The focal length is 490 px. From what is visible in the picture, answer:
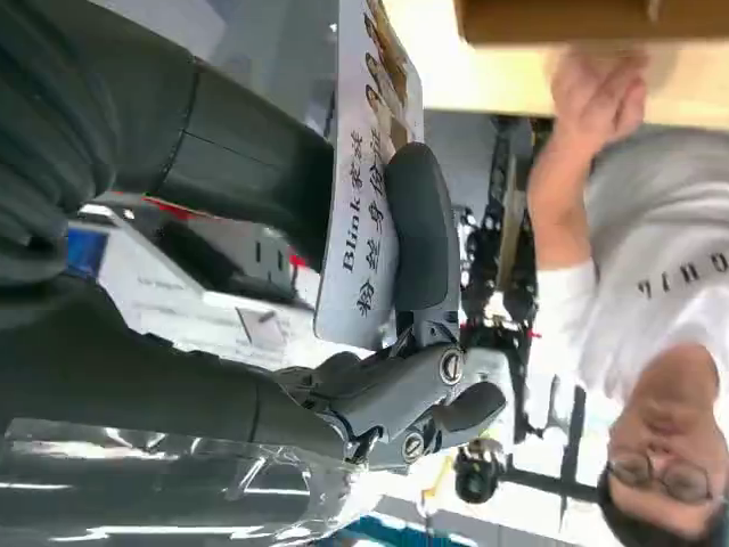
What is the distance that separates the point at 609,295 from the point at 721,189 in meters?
0.256

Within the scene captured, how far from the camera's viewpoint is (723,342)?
2.339ft

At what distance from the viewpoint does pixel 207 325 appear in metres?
5.830

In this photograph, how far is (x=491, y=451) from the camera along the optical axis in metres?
1.888

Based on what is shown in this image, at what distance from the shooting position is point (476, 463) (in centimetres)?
192.7

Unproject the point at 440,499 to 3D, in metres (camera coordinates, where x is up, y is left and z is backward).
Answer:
(-0.923, -0.311, -1.977)

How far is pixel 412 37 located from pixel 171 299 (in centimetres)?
599.6

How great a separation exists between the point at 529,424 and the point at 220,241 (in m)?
1.404

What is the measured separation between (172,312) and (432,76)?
19.418ft

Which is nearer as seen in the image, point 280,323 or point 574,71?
point 574,71

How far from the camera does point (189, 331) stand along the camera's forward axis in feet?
19.272

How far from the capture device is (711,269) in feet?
2.465

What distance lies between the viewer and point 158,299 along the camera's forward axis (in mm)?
6051

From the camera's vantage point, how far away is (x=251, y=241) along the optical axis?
1130 mm

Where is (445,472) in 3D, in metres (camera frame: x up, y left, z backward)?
(-0.813, -0.335, -1.981)

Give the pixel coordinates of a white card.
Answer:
(362,171)
